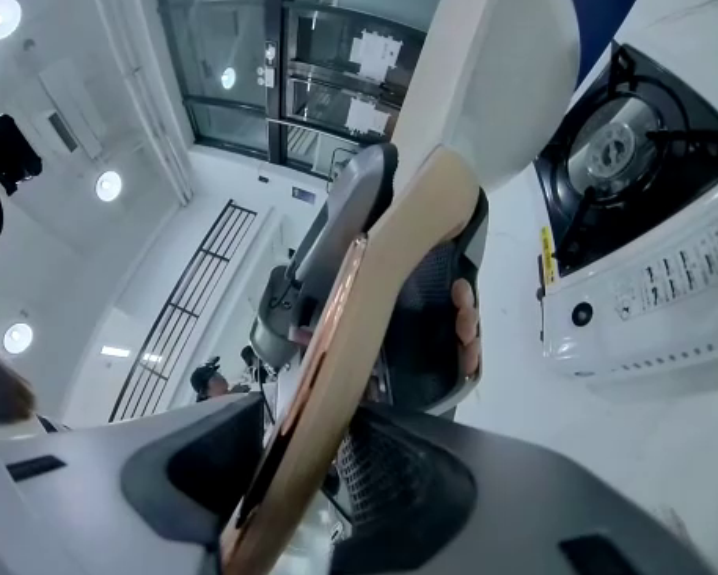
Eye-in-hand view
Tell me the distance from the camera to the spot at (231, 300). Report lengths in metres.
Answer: 3.66 m.
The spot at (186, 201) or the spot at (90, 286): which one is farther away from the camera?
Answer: The spot at (186, 201).
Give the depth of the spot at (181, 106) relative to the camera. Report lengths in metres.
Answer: 2.62 m.
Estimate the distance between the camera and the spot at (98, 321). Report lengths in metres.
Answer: 2.74 m.
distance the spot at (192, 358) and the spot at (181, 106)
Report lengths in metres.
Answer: 4.34 m.
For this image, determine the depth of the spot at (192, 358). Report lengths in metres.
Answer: 3.17 m.
